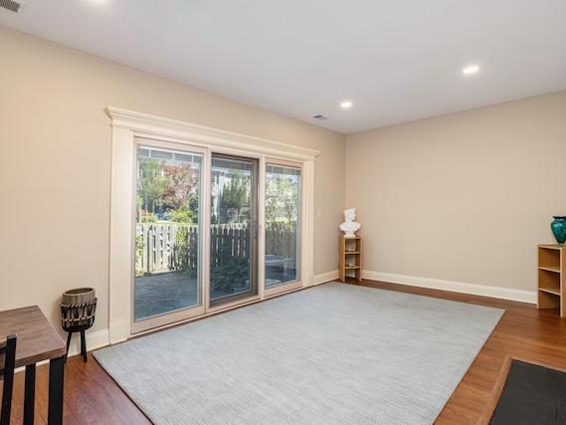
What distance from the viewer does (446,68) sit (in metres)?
3.22

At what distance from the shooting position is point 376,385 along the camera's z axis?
222 centimetres

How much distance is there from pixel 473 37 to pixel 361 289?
3.59m

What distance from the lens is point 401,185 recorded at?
539cm

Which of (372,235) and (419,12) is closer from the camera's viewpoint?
(419,12)

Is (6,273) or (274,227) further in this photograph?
(274,227)

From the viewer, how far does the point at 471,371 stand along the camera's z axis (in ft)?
7.94

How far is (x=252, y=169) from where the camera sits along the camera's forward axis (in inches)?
175

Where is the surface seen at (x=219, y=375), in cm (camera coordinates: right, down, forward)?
(-48, 123, 234)

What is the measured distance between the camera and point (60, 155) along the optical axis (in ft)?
8.79

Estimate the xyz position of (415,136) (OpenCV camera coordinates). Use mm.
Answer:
(2192, -1254, 5210)

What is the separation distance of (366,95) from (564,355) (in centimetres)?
328

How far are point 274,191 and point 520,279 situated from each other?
3614mm

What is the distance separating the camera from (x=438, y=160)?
4.99m

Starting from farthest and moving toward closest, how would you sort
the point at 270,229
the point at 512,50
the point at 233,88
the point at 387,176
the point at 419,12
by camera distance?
the point at 387,176, the point at 270,229, the point at 233,88, the point at 512,50, the point at 419,12

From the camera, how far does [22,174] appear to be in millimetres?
2492

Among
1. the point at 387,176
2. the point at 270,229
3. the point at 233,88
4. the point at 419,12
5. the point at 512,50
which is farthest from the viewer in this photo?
the point at 387,176

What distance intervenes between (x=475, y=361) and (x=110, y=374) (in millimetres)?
2904

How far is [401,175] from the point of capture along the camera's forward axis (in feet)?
17.7

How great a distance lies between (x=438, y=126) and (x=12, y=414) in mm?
5746

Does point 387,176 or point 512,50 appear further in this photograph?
point 387,176

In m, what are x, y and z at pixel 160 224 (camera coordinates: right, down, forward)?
(-1.36, 0.13, 3.44)

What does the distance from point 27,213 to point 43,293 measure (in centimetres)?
68
